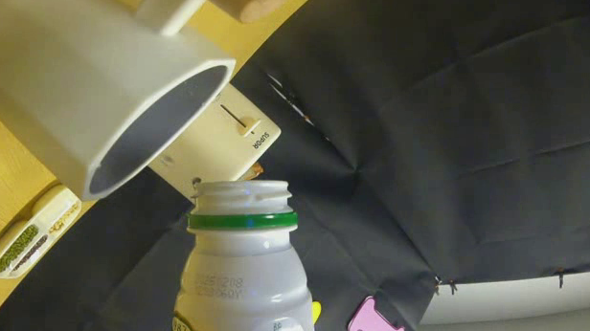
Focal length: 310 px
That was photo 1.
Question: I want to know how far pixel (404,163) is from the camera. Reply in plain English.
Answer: 125.0 centimeters, roughly.

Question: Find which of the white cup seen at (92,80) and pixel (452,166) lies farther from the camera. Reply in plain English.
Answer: Pixel (452,166) is more distant.

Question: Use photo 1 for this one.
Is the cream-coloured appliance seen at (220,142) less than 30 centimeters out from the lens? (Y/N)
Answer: N

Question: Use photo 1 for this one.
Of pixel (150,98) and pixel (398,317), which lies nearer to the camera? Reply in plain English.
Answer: Should be pixel (150,98).

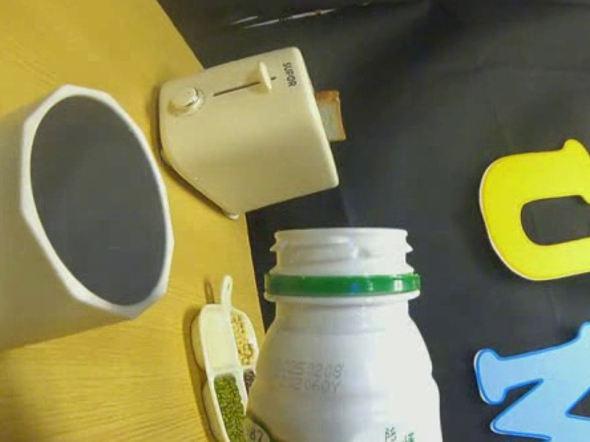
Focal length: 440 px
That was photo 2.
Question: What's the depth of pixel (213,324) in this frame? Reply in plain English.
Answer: That's 45.5 centimeters.

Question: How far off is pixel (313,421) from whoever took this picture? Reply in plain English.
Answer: Estimated at 8.7 centimeters.

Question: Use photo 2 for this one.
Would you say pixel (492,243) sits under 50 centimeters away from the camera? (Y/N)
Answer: N

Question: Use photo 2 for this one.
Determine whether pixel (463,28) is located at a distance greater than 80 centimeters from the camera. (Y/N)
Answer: Y

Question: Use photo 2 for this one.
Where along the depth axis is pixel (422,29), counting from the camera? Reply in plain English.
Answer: Roughly 108.4 centimeters from the viewpoint.

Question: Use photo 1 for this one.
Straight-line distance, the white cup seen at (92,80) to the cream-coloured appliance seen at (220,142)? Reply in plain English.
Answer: Looks like 33.5 centimeters.

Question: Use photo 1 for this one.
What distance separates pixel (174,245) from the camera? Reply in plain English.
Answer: Around 78.7 centimeters.

